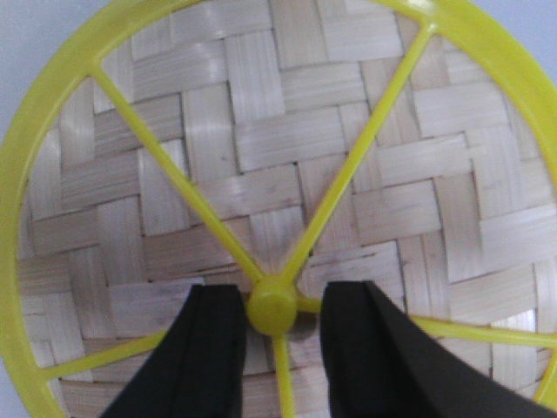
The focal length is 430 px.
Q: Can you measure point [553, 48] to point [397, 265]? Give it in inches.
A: 4.0
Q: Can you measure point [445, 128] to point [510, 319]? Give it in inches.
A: 2.5
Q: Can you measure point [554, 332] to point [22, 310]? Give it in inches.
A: 7.2
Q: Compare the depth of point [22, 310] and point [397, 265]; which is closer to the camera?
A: point [397, 265]
